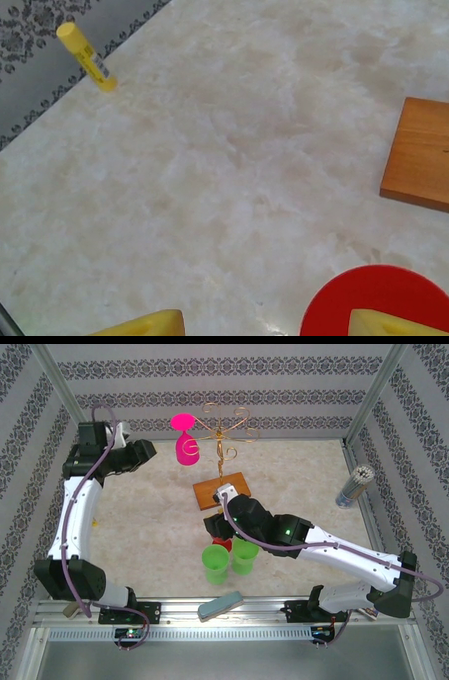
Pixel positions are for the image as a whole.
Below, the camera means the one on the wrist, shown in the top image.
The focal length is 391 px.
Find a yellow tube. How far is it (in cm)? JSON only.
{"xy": [86, 56], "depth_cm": 51.2}
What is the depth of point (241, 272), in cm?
39.0
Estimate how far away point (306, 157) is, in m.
0.442
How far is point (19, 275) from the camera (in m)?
0.439
